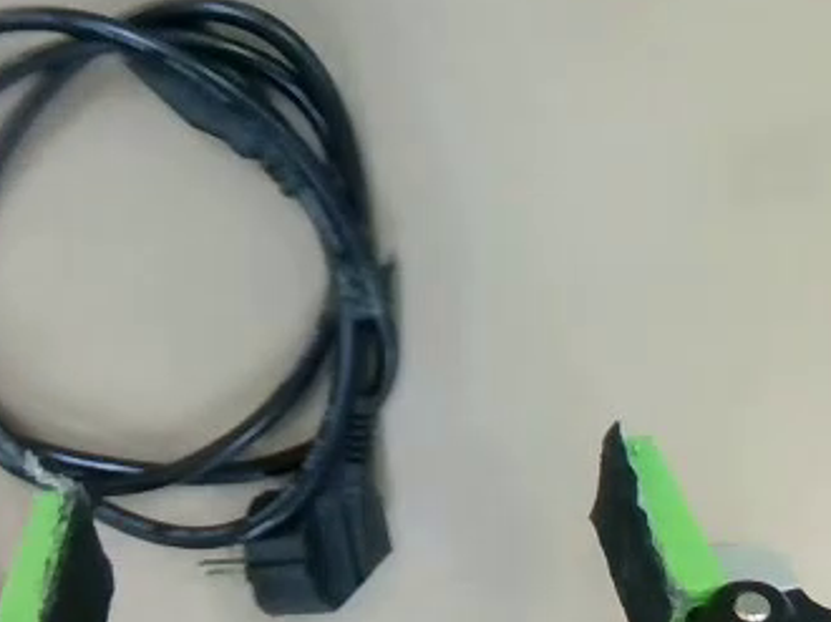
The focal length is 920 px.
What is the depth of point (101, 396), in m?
0.27
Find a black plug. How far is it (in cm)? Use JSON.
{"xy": [305, 570], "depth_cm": 23.8}
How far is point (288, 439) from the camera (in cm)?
26.6
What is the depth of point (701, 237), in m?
0.25
